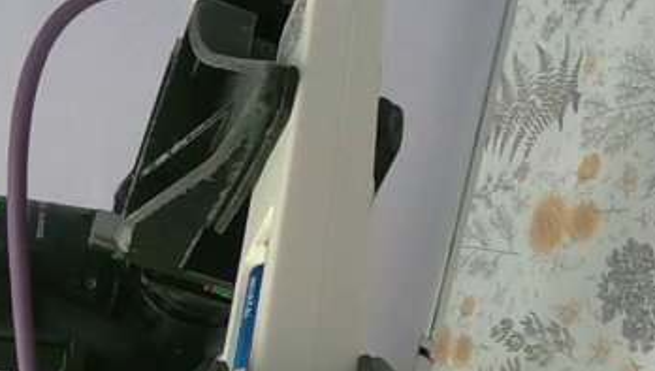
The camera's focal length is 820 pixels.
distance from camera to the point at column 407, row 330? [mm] Looks like 841mm.
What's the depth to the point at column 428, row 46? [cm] Somewhere near 82.4cm.
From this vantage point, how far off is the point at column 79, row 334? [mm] I'd estimate 316mm.
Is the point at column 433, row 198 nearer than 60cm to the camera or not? No
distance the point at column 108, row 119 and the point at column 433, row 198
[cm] Roughly 33.1cm in a straight line.
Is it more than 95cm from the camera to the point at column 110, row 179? No
